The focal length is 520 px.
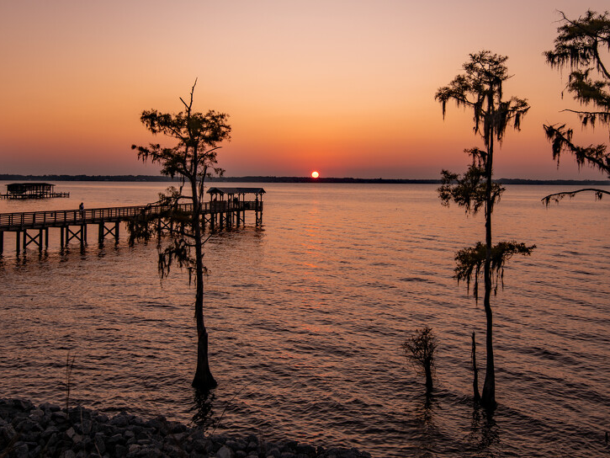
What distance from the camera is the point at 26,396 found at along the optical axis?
18765mm

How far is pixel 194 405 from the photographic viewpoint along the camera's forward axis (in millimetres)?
18628

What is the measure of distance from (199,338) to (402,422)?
306 inches

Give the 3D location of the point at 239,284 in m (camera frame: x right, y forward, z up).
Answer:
(-4.86, 39.22, -4.17)

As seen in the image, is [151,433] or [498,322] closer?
[151,433]

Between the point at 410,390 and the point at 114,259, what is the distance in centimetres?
3623

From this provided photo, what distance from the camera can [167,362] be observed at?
74.8ft

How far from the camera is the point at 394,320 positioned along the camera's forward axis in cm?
2992

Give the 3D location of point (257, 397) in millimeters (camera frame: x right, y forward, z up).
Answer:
(-1743, 19596, -6286)

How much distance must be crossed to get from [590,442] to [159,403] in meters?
14.3

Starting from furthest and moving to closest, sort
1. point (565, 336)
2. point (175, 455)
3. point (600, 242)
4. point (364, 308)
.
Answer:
point (600, 242)
point (364, 308)
point (565, 336)
point (175, 455)

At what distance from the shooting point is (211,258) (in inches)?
2043

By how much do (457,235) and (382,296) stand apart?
4314 centimetres

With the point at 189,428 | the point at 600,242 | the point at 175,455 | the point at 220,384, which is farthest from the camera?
the point at 600,242

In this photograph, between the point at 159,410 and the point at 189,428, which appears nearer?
the point at 189,428

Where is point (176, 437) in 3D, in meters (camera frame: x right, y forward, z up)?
(-3.07, 12.69, -4.99)

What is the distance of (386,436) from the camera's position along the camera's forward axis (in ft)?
54.6

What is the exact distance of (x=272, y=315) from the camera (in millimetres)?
31022

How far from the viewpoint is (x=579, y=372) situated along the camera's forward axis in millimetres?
22009

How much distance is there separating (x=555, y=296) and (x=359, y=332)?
56.0 feet

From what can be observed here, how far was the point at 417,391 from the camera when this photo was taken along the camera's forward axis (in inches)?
789

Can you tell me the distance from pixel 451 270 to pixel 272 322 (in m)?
22.5

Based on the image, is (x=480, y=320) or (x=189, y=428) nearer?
(x=189, y=428)
